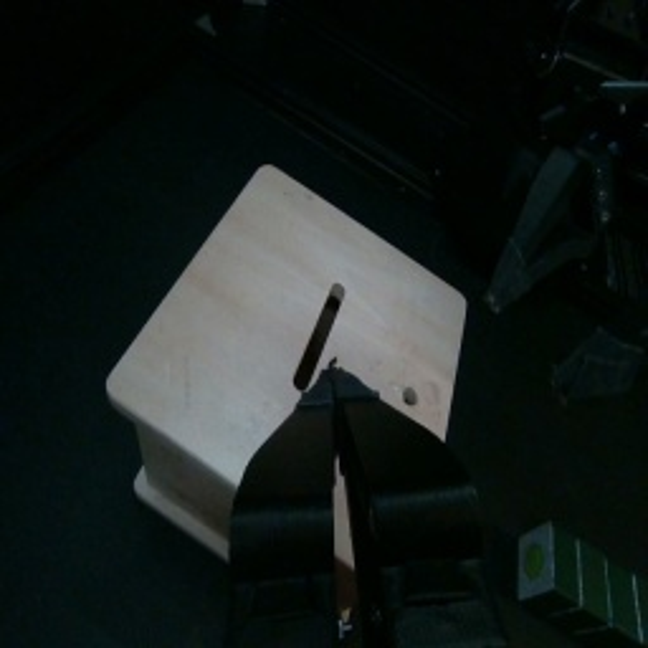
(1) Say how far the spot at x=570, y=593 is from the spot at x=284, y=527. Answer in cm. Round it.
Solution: Somewhere around 29 cm.
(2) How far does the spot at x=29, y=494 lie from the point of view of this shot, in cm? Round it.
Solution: Around 24 cm.
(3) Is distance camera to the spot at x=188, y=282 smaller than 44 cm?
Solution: Yep
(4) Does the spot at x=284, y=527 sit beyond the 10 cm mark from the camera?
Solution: Nope
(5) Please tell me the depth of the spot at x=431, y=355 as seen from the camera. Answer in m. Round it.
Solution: Estimated at 0.23 m.
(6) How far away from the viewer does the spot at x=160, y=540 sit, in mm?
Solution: 249 mm or so.
